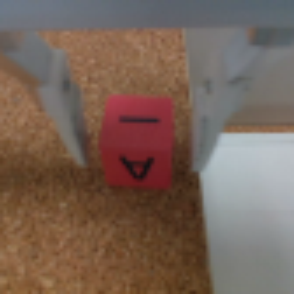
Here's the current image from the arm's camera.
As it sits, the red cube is 0.036 m tall.
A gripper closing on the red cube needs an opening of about 0.031 m.
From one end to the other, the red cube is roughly 0.045 m.
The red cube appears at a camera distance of 0.174 m.
